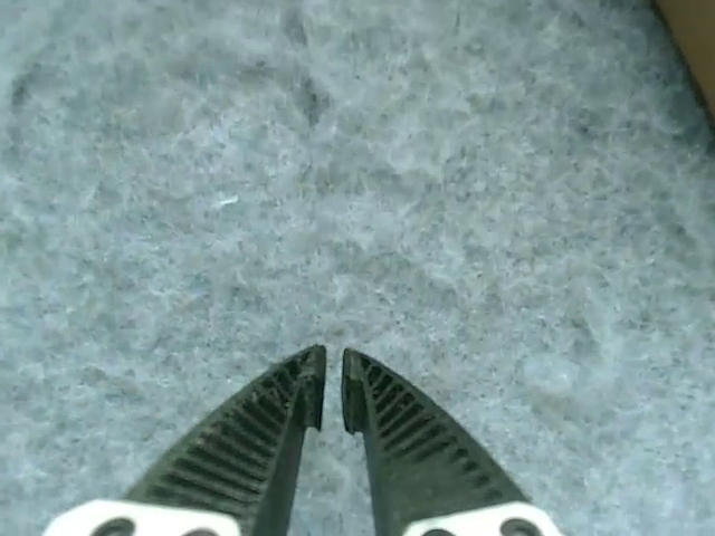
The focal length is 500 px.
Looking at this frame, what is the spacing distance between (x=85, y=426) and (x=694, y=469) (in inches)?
6.45

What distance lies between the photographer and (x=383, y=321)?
0.139 meters

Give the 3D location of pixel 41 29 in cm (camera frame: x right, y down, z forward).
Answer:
(-9.7, -7.1, 14.8)

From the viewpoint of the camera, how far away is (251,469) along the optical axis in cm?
8.7

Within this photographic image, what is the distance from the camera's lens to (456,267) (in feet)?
0.462

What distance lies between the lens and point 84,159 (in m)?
0.144

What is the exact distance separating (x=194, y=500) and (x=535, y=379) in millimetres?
94

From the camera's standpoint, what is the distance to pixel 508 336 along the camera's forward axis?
139 millimetres

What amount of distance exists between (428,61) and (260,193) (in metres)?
0.062

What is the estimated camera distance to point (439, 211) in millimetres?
143

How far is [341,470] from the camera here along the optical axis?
0.135 metres

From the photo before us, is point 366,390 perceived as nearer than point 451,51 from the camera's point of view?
Yes

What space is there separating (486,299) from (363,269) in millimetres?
35

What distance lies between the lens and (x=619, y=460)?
0.444ft

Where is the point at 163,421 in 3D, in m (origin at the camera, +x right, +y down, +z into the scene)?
(-0.055, 0.041, 0.136)

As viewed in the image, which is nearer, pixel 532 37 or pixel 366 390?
pixel 366 390
